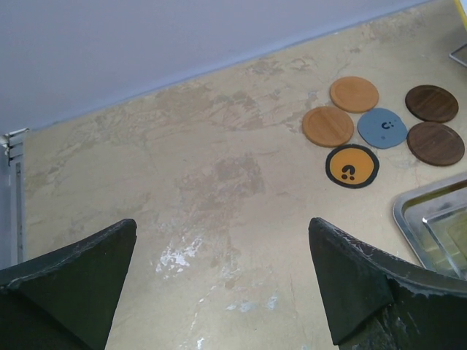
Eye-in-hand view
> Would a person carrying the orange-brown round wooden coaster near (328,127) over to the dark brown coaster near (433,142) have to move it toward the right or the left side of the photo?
Right
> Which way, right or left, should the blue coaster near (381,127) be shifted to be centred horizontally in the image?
Left
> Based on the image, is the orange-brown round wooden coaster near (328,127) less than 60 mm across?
No
